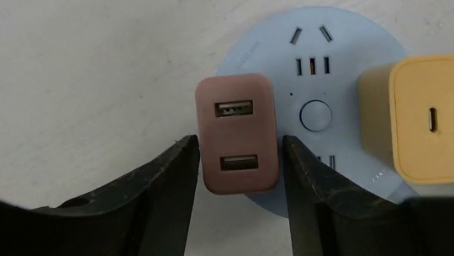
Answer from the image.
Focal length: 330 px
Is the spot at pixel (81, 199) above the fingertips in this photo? no
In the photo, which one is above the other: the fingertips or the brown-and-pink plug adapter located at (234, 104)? the brown-and-pink plug adapter located at (234, 104)
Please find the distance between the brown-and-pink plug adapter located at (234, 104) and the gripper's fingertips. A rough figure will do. approximately 0.03 meters
